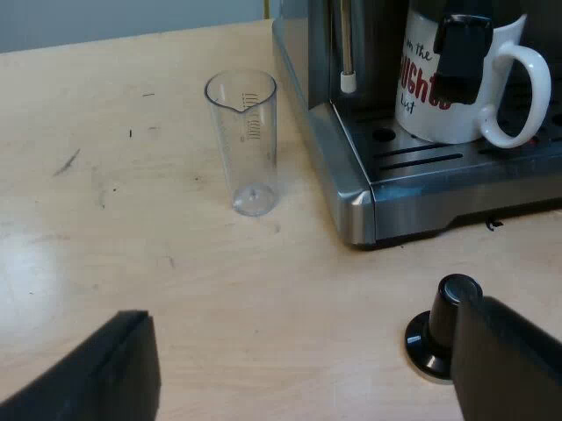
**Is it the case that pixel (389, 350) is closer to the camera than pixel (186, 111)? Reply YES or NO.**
YES

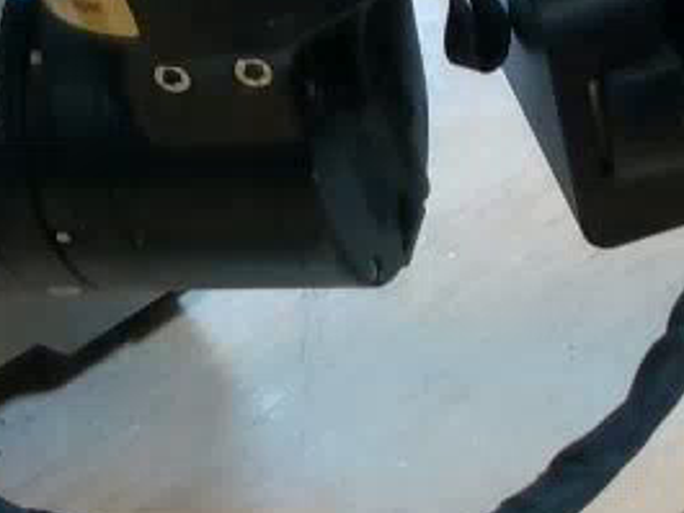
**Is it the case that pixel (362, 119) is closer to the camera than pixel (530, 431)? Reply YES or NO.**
YES

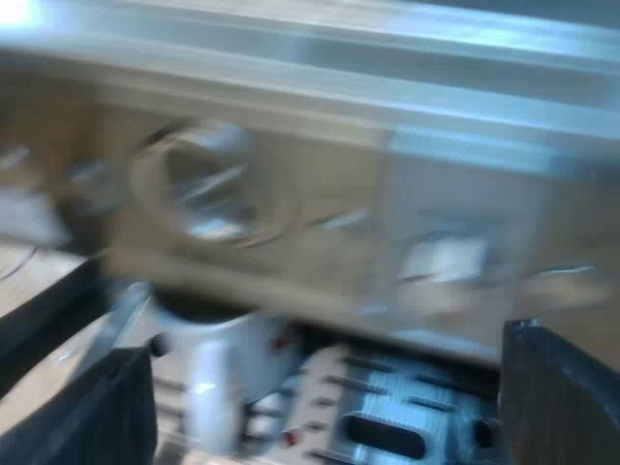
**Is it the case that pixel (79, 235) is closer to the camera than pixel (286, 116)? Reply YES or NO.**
NO

